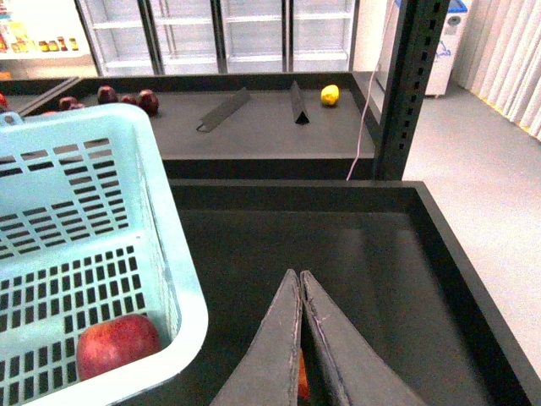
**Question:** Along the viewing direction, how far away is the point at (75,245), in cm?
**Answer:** 43.4

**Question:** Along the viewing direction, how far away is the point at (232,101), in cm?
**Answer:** 128.2

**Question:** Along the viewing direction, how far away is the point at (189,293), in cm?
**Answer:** 22.4

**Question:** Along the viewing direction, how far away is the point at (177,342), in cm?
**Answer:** 20.3

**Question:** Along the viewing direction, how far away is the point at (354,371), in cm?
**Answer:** 6.2

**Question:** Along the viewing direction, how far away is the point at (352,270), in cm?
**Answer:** 62.3

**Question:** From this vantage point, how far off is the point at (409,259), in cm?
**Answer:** 64.5

